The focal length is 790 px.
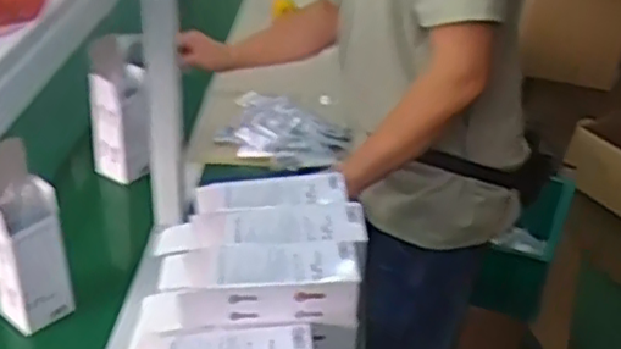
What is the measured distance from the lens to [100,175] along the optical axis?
4.475ft

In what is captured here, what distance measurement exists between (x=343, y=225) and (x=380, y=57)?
14.29 inches

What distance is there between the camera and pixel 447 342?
5.302 ft

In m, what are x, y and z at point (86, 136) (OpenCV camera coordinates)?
(-0.370, -0.063, 1.327)

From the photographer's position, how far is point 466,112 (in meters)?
1.12

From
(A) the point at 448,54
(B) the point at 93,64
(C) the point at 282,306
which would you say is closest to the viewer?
(C) the point at 282,306

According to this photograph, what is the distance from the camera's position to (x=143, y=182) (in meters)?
1.36

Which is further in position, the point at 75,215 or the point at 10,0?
the point at 75,215

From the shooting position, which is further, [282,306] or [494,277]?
[494,277]

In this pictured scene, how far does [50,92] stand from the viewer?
1272mm

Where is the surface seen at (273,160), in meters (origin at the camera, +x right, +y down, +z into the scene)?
(-0.065, -0.025, 1.420)

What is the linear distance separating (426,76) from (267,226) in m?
0.30

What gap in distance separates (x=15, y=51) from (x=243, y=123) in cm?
75.9

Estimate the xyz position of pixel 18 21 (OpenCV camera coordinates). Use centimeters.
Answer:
(-25.8, -13.6, 71.7)

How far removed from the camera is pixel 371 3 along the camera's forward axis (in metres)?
1.13

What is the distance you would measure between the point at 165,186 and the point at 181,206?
4.0cm

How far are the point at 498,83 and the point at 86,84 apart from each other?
64.5 centimetres

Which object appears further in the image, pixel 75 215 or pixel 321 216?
pixel 75 215

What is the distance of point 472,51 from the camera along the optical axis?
0.96 meters

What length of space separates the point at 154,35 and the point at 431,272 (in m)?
0.70

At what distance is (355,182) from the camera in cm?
139.0

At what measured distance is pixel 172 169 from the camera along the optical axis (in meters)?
1.23

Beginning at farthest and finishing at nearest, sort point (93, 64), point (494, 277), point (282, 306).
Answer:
1. point (494, 277)
2. point (93, 64)
3. point (282, 306)
